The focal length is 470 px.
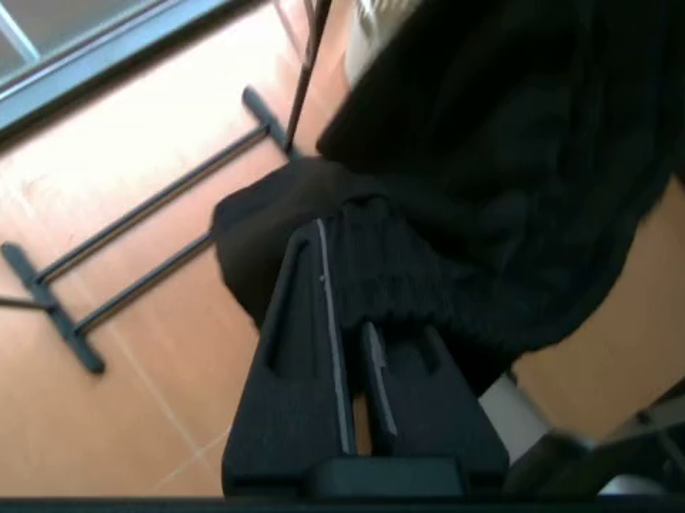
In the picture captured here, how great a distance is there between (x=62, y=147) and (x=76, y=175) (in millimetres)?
92

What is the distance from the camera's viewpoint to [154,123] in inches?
49.51

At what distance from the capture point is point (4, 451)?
3.496 feet

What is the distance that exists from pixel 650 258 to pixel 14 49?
1892 mm

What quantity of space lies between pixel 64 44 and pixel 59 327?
2.445ft

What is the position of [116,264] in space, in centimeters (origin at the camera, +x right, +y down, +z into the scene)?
(-59.9, 2.1, 117.9)

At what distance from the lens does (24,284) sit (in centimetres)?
109.1

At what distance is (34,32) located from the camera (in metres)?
1.080

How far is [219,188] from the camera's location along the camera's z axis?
126.3cm

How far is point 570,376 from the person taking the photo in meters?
1.392

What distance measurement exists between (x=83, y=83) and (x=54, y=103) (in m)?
0.093

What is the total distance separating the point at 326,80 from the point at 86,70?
0.671 metres

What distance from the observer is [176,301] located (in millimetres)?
1201

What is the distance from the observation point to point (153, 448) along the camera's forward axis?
1.138 metres

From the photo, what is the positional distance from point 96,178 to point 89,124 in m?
0.159

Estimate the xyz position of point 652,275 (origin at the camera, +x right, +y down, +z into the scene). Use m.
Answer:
(0.951, 0.059, 1.503)

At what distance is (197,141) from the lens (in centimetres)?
127.4

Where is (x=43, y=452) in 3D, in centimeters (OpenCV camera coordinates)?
(-74.3, 49.0, 108.4)
